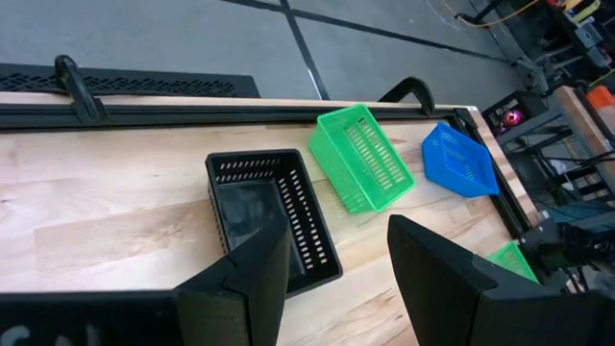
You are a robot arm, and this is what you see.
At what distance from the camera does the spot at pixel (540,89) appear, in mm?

4186 mm

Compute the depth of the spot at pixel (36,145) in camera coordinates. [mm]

288 mm

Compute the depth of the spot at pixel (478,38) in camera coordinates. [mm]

3950 mm

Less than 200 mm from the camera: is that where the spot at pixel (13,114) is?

no

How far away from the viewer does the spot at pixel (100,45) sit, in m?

1.267 m

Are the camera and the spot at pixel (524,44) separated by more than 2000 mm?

yes

